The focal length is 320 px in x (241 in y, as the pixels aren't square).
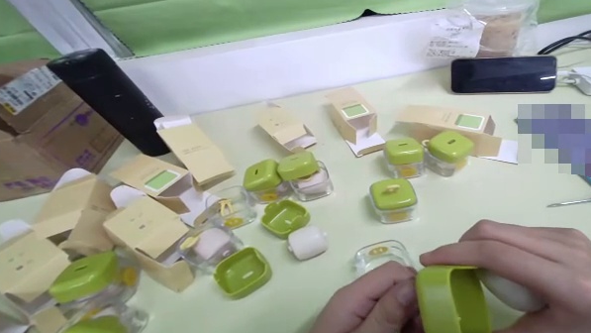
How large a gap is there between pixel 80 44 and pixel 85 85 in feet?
0.687

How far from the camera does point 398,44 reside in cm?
53.4

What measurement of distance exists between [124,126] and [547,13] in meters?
0.767

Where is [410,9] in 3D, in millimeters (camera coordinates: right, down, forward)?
(233, -422, 542)

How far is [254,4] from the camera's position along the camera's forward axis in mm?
542

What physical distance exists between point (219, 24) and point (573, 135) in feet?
2.119

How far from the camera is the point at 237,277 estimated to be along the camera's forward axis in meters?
0.373

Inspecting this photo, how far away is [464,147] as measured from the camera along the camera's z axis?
0.343 m

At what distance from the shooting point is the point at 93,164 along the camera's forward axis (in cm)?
57.2

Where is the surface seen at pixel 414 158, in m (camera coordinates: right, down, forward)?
(0.140, -0.012, 0.365)

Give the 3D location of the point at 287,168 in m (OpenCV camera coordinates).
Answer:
(-0.007, 0.000, 0.386)

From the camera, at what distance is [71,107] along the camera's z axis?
1.756 ft

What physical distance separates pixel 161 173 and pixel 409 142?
0.317 meters

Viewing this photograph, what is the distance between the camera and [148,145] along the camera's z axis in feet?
1.785

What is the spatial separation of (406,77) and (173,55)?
430 mm

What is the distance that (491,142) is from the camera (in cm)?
36.4

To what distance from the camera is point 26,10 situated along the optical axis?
1.678 ft
